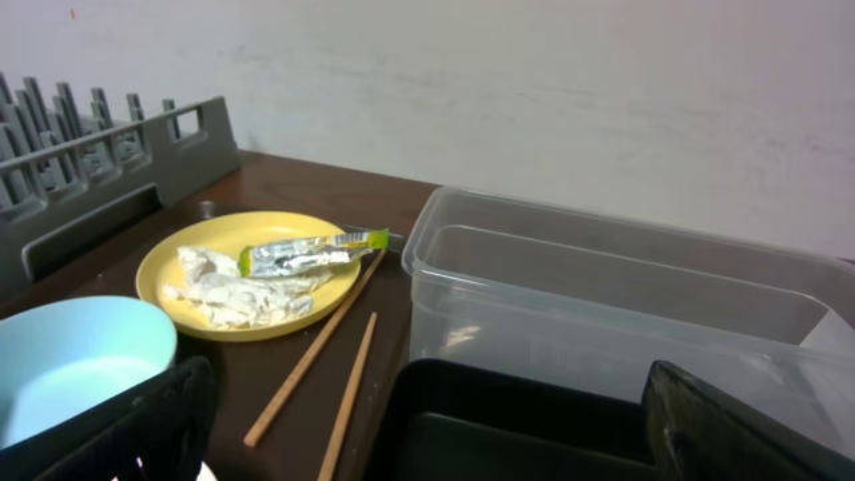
**Question:** how far sideways is the yellow plate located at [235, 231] from the tool tip
(Unit: centimeters)
**Answer:** left 19.1 centimetres

**Question:** I'm the arm. In my wrist camera, how far is the longer chopstick located at [277, 401] above or below where I'm pointing in centimeters?
**Answer:** down 14.2 centimetres

**Question:** Would you say the longer chopstick located at [277, 401] is left or right of the gripper?
**Answer:** left

**Question:** how much further forward from the fingertips to the yellow plate
(Unit: centimeters)
**Answer:** 32.5 centimetres

